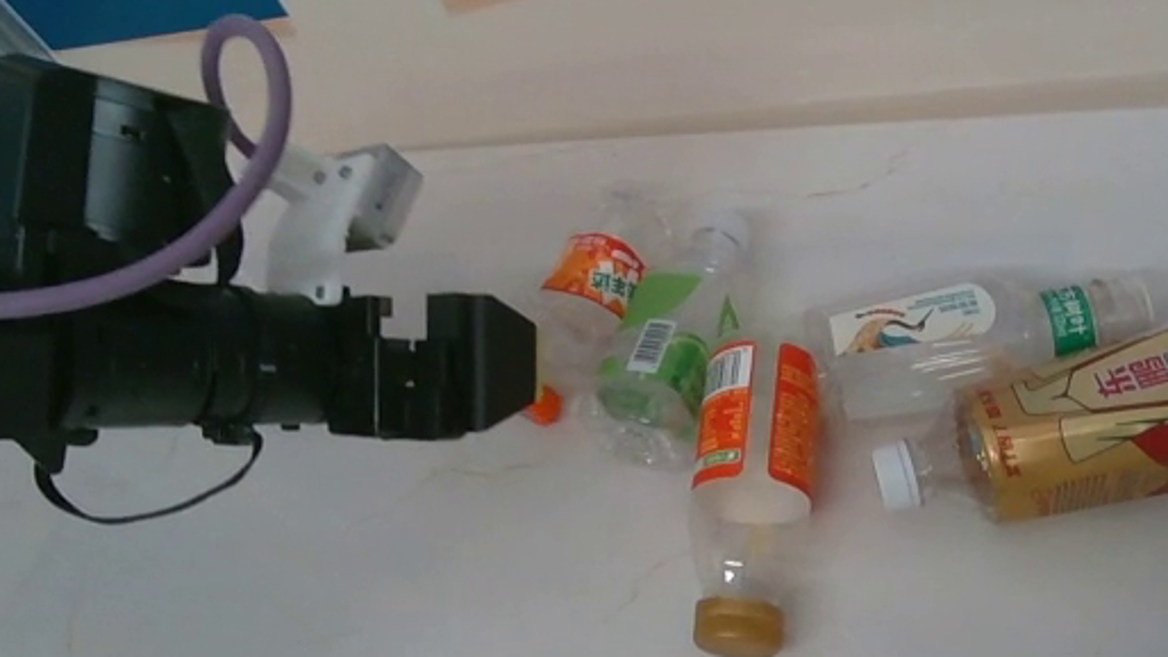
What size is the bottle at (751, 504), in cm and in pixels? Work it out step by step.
True size ≈ 15.2 cm
Edge pixels: (733, 655), (771, 341)
Apparent size = sqrt((771 - 733)^2 + (655 - 341)^2) = 316 px
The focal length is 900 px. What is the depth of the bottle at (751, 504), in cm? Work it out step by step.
Distance from the camera = focal length * true size / apparent size = 900 * 15.2 / 316 = 43.3 cm
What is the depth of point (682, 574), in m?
0.456
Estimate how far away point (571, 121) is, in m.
0.669
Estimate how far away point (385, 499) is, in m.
0.538
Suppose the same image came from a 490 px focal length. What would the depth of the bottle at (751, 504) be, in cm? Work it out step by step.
Distance from the camera = focal length * true size / apparent size = 490 * 15.2 / 316 = 23.6 cm
